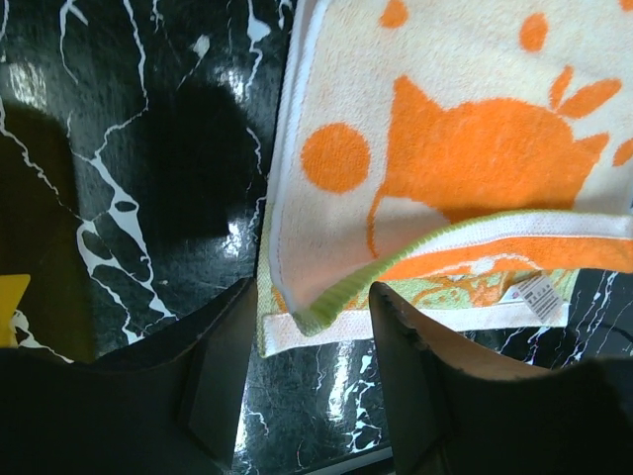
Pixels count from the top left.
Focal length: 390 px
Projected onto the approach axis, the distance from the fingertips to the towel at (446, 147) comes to 7.0 cm.
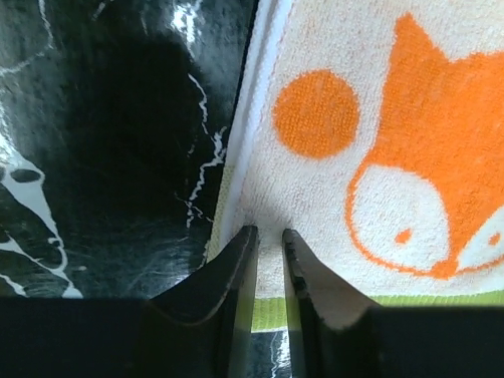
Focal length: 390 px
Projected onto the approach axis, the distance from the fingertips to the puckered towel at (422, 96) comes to 3.7 cm.
